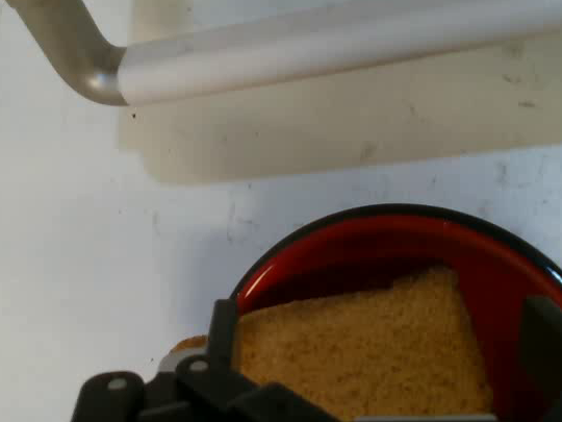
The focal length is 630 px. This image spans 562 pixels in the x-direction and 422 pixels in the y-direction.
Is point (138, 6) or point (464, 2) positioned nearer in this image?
point (464, 2)

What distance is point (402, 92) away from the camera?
299 mm

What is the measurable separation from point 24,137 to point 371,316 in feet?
0.769

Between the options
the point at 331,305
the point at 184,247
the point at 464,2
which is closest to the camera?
the point at 464,2

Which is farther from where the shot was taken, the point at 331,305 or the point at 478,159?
the point at 478,159

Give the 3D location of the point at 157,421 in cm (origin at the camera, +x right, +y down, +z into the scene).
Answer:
(-2.3, 3.9, 11.6)

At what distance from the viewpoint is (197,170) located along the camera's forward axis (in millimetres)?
329

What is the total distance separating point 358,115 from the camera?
30.4cm

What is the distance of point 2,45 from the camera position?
0.375 meters

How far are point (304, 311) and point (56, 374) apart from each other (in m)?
0.172

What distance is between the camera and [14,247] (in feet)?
1.184

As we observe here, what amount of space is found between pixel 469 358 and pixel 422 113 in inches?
4.45

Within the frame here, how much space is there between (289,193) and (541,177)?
113 millimetres

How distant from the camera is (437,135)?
29.2 centimetres

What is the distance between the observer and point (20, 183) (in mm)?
363

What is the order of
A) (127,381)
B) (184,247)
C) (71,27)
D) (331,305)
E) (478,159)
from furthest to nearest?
(184,247) > (478,159) > (331,305) > (71,27) > (127,381)

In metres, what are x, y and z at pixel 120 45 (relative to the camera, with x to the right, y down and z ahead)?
(-0.090, -0.093, 0.350)

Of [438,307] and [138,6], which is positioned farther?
[138,6]

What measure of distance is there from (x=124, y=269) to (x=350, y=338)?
0.475ft

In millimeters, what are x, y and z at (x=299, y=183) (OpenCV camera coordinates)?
(9, -13, 311)

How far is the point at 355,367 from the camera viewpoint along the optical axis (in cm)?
24.5

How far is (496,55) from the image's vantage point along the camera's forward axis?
0.287 metres

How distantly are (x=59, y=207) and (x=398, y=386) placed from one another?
8.39 inches
